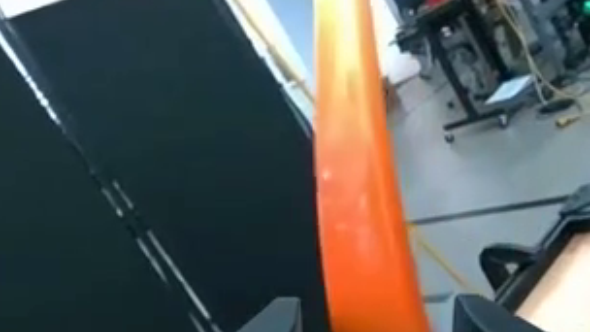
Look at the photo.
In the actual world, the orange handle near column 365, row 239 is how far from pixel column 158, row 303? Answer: 2.19 m
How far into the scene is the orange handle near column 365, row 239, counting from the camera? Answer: 0.09 m
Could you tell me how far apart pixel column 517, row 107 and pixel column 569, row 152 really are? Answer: 1.27 m
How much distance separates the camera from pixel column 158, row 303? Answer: 2.17 m
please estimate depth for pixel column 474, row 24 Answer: 4.67 m
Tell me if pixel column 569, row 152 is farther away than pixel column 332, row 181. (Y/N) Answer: Y
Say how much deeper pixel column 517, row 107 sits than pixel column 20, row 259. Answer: 2.63 m
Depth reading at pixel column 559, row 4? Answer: 4.72 m
